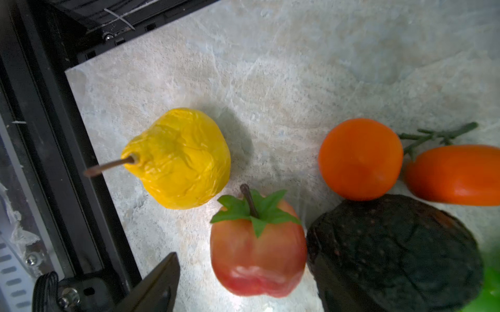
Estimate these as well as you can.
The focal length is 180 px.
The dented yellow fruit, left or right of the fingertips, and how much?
0.03 m left

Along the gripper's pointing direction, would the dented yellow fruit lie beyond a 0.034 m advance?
no

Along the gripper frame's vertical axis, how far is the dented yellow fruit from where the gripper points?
0.05 m up

